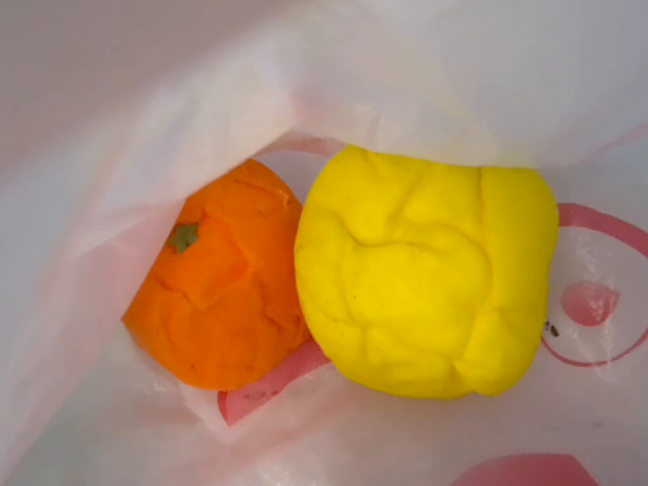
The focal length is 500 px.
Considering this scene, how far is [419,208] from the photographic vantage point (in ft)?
0.437

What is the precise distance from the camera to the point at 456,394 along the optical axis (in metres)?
0.137

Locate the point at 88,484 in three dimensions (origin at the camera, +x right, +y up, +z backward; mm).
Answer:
(-83, -81, -175)

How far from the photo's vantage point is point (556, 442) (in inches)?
5.46

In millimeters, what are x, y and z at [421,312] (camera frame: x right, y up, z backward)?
(26, -18, -129)

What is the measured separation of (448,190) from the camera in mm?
134

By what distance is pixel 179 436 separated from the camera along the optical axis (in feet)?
0.567

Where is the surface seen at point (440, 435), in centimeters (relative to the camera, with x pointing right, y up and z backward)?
(3.6, -5.6, -14.8)

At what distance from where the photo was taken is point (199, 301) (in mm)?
156

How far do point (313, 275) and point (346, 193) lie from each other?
23mm

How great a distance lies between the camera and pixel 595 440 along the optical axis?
0.136m

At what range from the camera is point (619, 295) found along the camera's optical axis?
0.151 meters

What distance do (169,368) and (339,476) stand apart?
0.065 m

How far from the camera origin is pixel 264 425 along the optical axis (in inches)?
6.53
